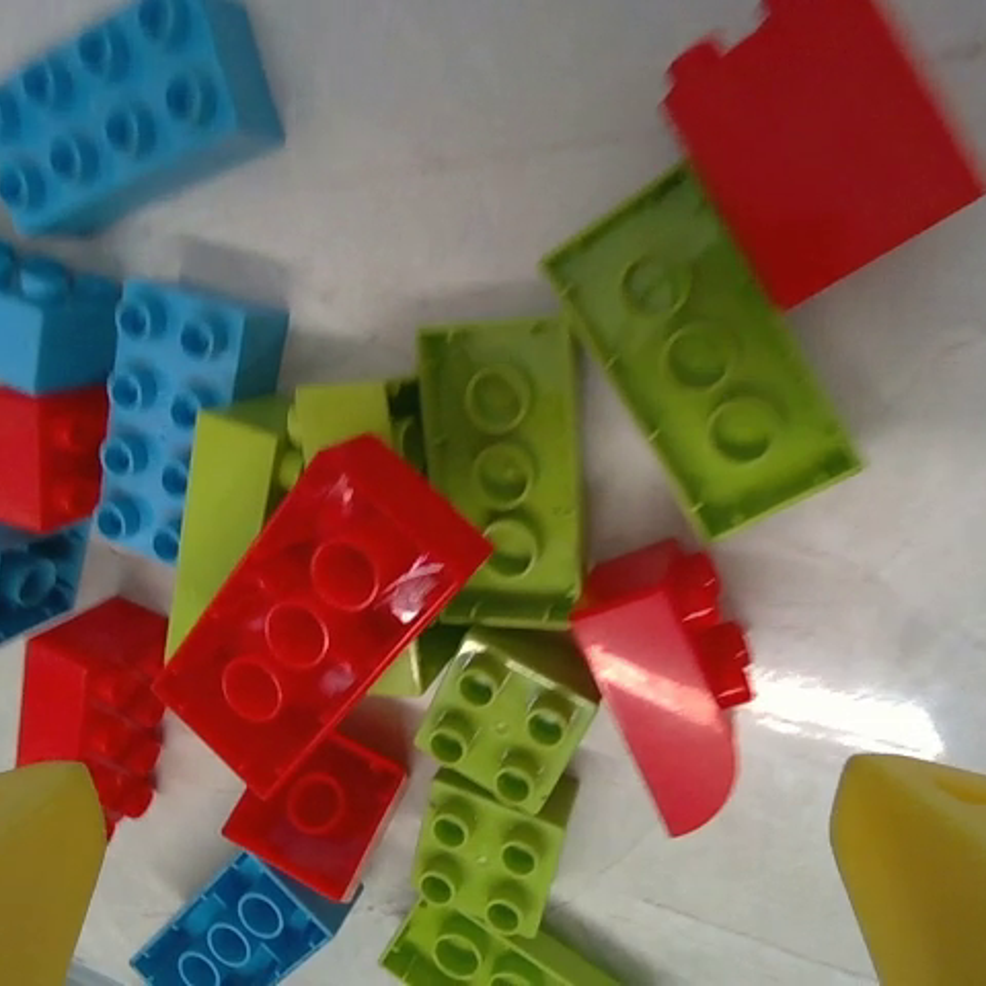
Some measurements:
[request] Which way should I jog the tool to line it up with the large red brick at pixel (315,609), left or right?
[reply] It's left for the large red brick at pixel (315,609).
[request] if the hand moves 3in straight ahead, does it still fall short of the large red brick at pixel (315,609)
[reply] No
